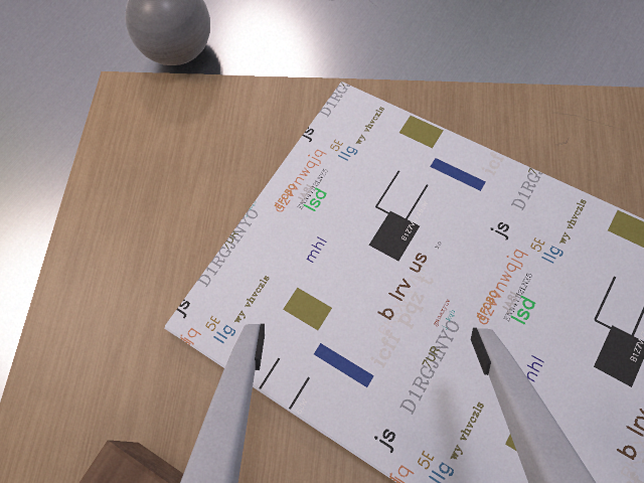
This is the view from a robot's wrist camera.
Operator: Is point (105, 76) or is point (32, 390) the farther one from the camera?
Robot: point (105, 76)
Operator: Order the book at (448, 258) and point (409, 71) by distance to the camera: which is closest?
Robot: the book at (448, 258)
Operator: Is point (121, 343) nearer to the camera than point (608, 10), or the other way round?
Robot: point (121, 343)
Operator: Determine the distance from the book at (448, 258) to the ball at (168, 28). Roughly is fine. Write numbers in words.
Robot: eight inches
